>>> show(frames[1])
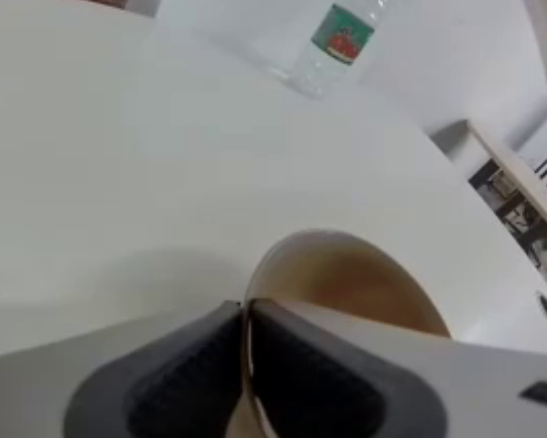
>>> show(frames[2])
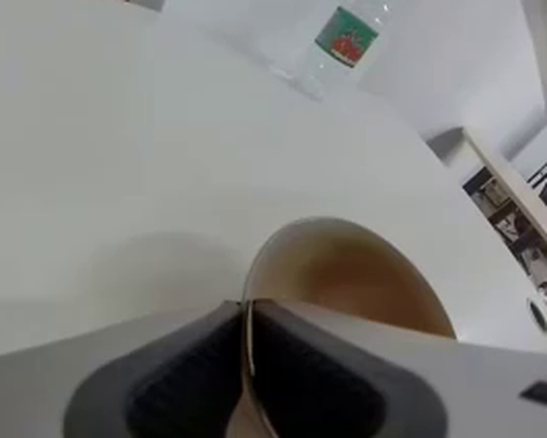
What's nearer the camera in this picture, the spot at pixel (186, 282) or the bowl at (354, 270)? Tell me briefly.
The spot at pixel (186, 282), I think.
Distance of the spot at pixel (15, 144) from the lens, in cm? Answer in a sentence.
It's about 11.6 cm away.
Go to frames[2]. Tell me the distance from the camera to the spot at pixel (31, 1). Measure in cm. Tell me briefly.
Somewhere near 17.1 cm.
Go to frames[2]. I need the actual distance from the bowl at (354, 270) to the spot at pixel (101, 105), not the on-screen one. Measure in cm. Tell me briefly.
About 17.6 cm apart.
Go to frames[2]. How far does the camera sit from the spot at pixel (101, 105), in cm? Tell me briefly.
Roughly 16.5 cm from the viewpoint.
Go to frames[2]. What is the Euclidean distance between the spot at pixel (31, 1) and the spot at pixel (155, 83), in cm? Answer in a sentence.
My estimate is 14.1 cm.
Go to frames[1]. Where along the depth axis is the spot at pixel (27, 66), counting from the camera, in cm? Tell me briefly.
Close to 15.2 cm.
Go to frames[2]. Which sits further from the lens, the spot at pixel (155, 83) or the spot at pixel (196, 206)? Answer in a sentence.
The spot at pixel (155, 83) sits farther back.
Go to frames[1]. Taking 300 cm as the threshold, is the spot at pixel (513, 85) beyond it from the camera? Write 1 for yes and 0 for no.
0
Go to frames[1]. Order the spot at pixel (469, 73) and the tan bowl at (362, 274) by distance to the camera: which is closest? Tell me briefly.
Going with the tan bowl at (362, 274).
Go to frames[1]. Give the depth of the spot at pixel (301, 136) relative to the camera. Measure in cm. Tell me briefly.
29.7 cm from the camera.
